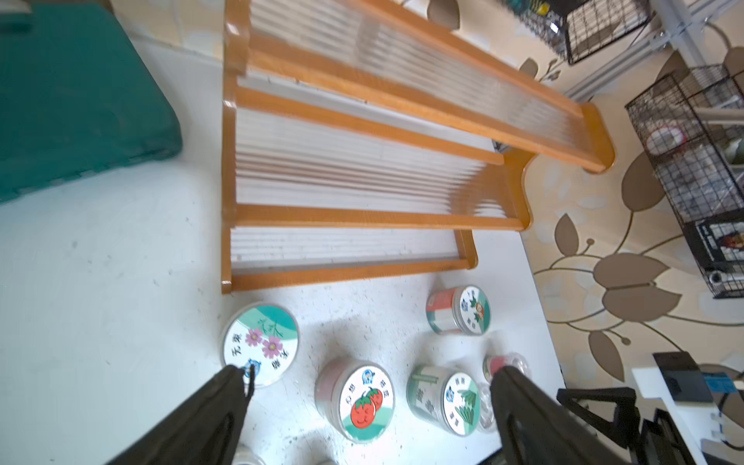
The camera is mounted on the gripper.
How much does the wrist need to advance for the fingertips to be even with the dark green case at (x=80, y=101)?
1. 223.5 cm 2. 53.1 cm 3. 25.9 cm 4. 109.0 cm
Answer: 3
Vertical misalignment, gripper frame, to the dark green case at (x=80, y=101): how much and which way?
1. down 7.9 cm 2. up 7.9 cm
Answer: 2
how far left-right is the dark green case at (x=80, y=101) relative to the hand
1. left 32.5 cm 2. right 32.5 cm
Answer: 1
